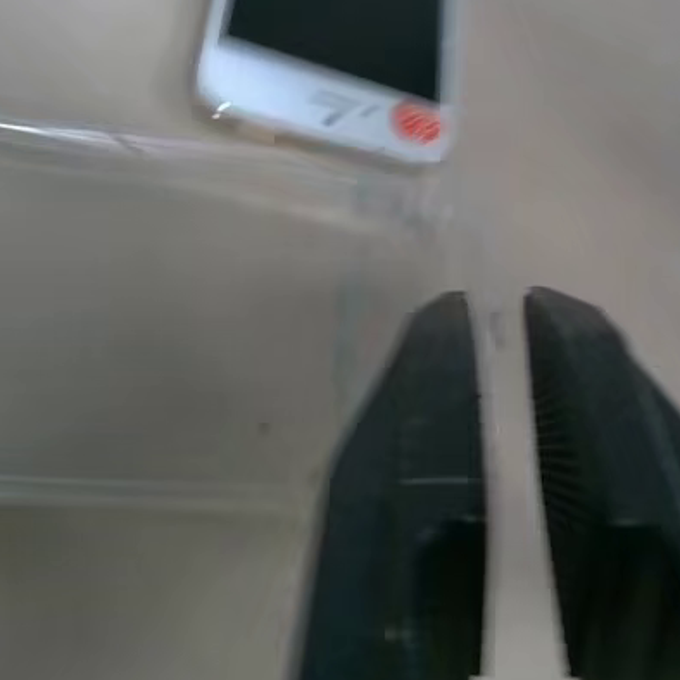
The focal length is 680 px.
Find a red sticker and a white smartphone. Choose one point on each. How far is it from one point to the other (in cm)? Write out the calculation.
Red sticker: at (418, 125), depth: about 14.7 cm
White smartphone: at (289, 38), depth: about 14.0 cm
Offset across the image: about 3.1 cm
Depth offset = 14.7 - 14.0 = 0.7 cm
Total distance = sqrt(offset across the image^2 + depth offset^2) = sqrt(3.1^2 + 0.7^2) = 3.2 cm
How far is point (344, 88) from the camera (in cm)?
14.2
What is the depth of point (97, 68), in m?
0.125
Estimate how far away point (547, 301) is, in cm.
8.7
